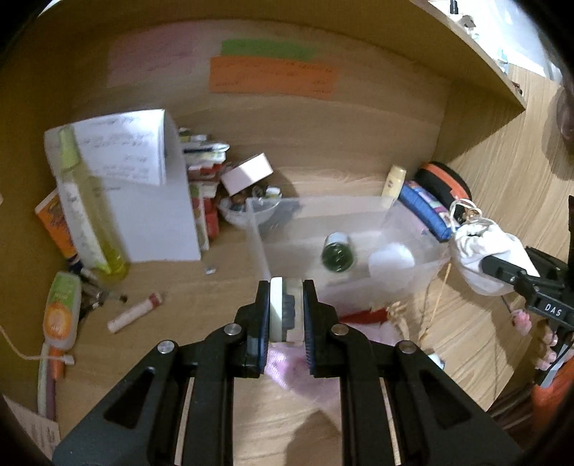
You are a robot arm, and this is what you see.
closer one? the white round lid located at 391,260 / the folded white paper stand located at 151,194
The folded white paper stand.

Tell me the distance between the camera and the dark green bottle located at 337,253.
28.1 centimeters.

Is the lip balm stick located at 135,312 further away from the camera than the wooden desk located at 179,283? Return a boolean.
False

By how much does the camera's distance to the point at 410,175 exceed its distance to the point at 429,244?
20.3 centimeters.

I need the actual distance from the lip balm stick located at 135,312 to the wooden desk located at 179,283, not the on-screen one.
7.5 centimeters.

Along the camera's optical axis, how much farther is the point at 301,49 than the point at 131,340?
7.8 centimeters.

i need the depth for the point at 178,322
21.9 centimeters.

